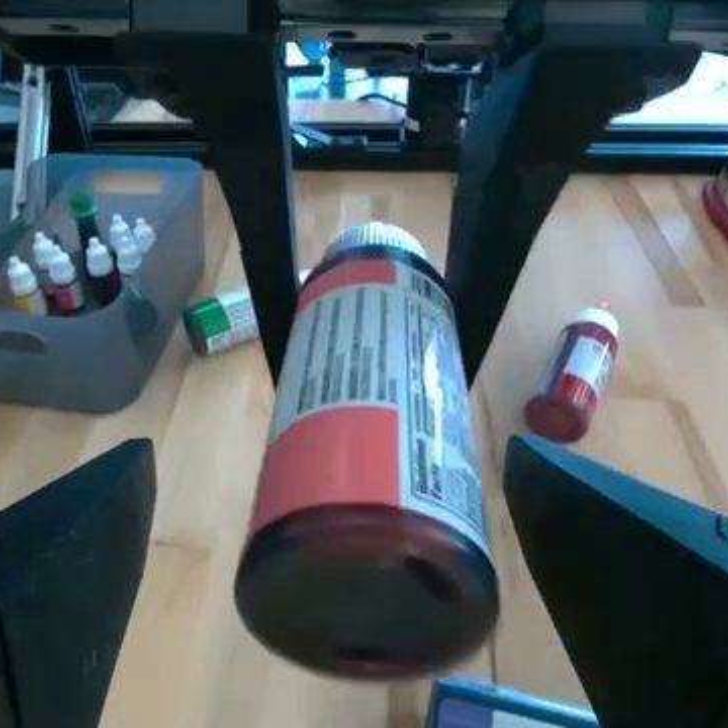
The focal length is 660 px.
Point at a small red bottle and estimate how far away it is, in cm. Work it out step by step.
Pixel: (563, 405)
Endpoints: (552, 360), (603, 384)
Apparent size = sqrt((603 - 552)^2 + (384 - 360)^2) = 56 px
True size ≈ 3.0 cm
Depth = focal length * true size / apparent size = 660 * 3.0 / 56 = 35.4 cm
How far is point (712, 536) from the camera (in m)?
0.070
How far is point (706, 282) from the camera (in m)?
0.477
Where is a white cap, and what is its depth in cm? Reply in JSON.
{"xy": [25, 286], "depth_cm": 45.7}
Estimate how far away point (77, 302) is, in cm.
48.3
